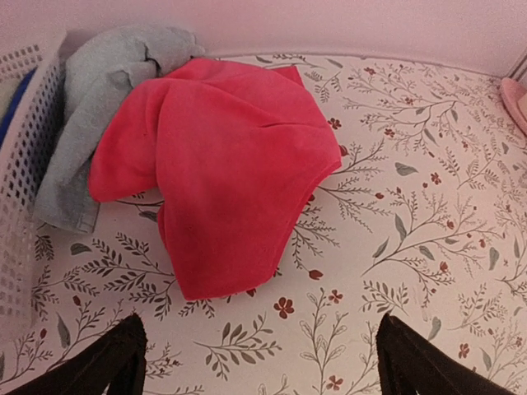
With the gripper as reference, the pink towel seen at (235, 143) sits to the left.
To aim directly at the white slatted basket seen at (26, 150), the end effector must shift, in its own camera frame, up.
Measured along the approach axis, the fingertips are short of the pink towel seen at (235, 143) by 167 mm.
The left-right offset of the white slatted basket seen at (26, 150) with respect to the end effector is 208 mm left.
Only counting the approach direction, the white slatted basket seen at (26, 150) is forward of the fingertip plane by 121 mm.
In the wrist camera image, pointing straight at the pink towel seen at (235, 143) requires the gripper to move up.
